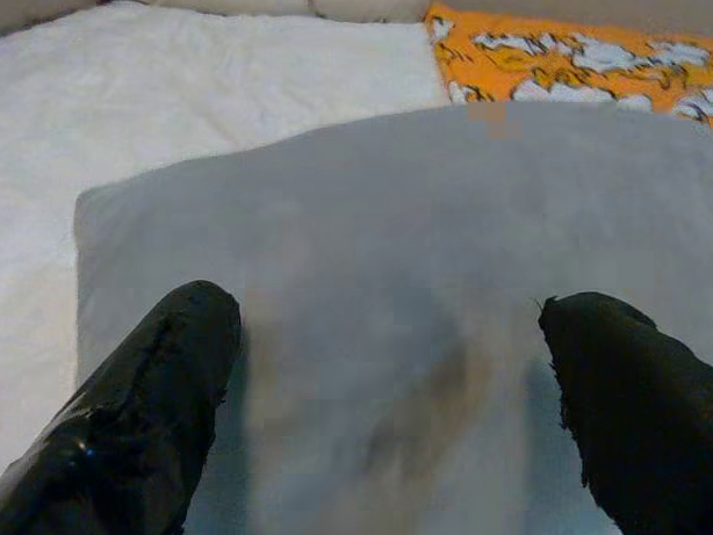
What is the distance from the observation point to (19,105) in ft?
1.82

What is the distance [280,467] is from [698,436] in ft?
0.24

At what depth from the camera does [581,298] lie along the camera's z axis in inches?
3.73

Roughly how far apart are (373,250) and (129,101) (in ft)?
1.90

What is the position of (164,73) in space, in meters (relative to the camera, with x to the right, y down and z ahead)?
(-0.273, -0.276, 0.665)

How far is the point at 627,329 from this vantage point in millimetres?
80

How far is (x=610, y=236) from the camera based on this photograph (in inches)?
5.75

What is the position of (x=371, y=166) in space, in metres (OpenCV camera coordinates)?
(0.005, -0.035, 0.164)

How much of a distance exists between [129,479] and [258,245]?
0.08 meters

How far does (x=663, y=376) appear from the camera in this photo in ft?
0.22

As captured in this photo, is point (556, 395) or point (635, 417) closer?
point (635, 417)

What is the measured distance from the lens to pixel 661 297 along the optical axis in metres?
0.13

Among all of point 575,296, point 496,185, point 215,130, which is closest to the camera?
point 575,296

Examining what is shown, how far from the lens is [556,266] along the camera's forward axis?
0.13 m

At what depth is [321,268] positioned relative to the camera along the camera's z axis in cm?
12.6

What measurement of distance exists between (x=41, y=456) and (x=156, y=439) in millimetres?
13

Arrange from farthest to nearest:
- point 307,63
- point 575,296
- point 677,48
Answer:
1. point 677,48
2. point 307,63
3. point 575,296

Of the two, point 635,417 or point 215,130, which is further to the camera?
point 215,130

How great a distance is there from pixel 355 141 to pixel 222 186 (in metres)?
0.05

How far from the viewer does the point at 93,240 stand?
0.17 m

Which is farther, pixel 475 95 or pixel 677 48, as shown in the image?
pixel 677 48

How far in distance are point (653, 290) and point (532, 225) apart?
0.127ft

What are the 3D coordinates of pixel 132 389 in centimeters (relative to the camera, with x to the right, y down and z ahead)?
(-3.0, 1.7, 6.4)
